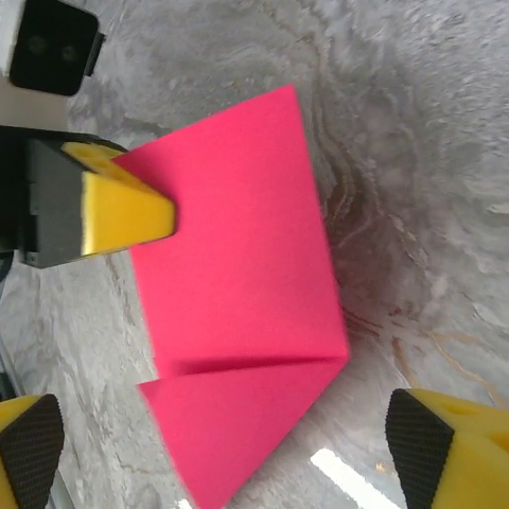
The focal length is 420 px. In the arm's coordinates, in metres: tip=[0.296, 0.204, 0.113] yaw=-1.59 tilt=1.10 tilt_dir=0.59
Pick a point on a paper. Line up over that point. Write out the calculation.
Paper: at (238, 288)
Spot straight below the gripper: (419, 410)
Gap right in the image ≈ -0.041 m
Gap up in the image ≈ 0.047 m
Image right, in the arm's axes = (cos(yaw), sin(yaw)) = (cos(-1.59), sin(-1.59)) = (-0.019, -1.000)
Image up, in the arm's axes = (-sin(yaw), cos(yaw)) = (1.000, -0.019)
Move = gap right × image right + gap up × image up = -0.041 × (-0.019, -1.000) + 0.047 × (1.000, -0.019) = (0.048, 0.040) m
Goal = tip + move = (0.296, 0.204) + (0.048, 0.040) = (0.344, 0.244) m
Distance to move = √(0.048² + 0.040²) = 0.062 m
Lined up to begin with (within 0.02 m)? 0.062 ≥ 0.02, so no
